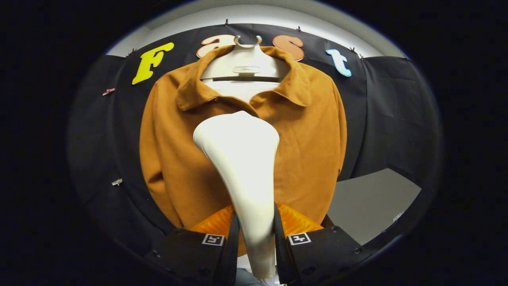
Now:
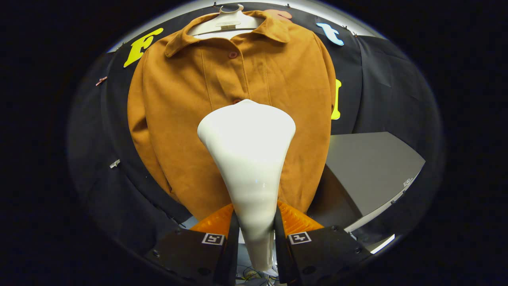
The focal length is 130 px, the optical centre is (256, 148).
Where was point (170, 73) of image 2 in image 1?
[185, 132]
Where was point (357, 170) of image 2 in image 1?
[352, 219]
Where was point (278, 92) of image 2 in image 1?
[292, 166]
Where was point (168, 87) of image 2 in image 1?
[184, 149]
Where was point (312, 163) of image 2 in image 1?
[313, 218]
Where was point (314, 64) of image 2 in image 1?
[330, 131]
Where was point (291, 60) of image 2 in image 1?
[309, 129]
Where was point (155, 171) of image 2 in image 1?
[169, 216]
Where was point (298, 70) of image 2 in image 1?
[314, 140]
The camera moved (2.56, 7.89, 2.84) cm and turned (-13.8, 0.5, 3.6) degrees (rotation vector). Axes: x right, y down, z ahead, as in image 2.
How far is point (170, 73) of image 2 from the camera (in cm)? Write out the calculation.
Same point in image 1: (185, 132)
Lens distortion: too large to triangulate
Estimated depth ≈ 14.5 cm
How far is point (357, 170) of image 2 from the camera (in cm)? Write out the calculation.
Same point in image 1: (352, 219)
Lens distortion: too large to triangulate
Estimated depth ≈ 22.5 cm
